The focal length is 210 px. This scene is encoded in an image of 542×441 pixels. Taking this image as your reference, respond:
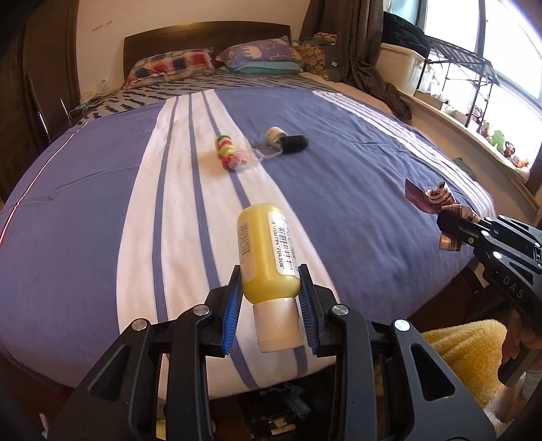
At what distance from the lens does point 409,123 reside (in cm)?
93.3

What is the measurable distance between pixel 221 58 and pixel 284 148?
1.549 m

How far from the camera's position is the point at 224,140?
30.4cm

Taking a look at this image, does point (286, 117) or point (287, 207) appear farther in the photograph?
point (286, 117)

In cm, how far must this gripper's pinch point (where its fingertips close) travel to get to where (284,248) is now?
3.2

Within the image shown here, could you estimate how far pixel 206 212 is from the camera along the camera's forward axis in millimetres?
231

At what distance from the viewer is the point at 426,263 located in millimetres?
213

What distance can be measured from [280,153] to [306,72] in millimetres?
1561

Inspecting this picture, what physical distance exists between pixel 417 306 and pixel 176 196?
1.115 ft

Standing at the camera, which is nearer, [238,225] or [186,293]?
[238,225]

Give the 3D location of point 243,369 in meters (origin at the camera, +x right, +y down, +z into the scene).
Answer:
(-0.025, 0.129, 0.145)

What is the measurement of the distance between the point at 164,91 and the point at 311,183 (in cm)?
106.1

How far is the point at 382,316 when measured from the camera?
0.601 feet

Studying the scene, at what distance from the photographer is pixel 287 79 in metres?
1.130

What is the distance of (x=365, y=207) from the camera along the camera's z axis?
25.2 cm

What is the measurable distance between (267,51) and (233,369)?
1.748 m

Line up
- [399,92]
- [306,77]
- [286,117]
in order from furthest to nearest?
[306,77]
[399,92]
[286,117]

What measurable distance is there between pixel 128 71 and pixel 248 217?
1.951 metres

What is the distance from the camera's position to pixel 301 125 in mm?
454

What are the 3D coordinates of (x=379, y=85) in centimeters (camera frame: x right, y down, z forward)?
(67.5, -83.0, 98.1)

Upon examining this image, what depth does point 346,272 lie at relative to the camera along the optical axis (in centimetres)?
18.9

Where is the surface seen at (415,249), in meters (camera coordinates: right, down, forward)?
(0.180, 0.038, 0.216)

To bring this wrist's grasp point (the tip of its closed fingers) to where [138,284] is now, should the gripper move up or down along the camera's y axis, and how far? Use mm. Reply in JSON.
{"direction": "down", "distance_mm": 26}

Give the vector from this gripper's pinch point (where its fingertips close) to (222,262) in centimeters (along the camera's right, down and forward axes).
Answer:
(-4.5, 0.5, 5.6)

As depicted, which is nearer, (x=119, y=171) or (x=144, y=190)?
(x=144, y=190)

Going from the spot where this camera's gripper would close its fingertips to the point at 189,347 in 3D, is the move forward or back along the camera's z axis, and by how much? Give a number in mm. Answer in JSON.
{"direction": "back", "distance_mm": 75}

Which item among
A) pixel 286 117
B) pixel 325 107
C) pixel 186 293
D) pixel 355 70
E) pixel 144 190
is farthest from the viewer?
pixel 355 70
